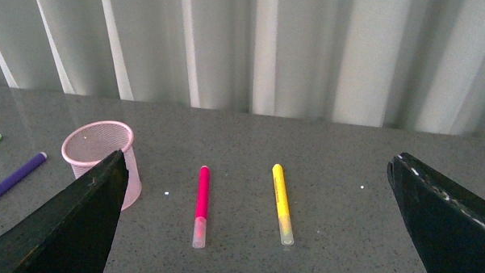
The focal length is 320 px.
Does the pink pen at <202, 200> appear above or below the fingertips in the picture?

below

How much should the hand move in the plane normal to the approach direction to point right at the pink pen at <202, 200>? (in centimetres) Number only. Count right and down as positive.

-4.2, 28.8

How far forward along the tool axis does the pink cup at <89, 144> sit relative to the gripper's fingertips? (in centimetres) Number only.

26.8

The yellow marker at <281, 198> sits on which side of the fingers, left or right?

right

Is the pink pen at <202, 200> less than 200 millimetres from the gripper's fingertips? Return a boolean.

false

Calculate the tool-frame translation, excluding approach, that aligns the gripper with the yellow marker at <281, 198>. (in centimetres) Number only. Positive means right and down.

6.7, 28.6

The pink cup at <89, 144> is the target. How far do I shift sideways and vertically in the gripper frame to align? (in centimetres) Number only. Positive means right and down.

-19.8, 21.7

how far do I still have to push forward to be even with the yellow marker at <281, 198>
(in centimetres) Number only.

23.7

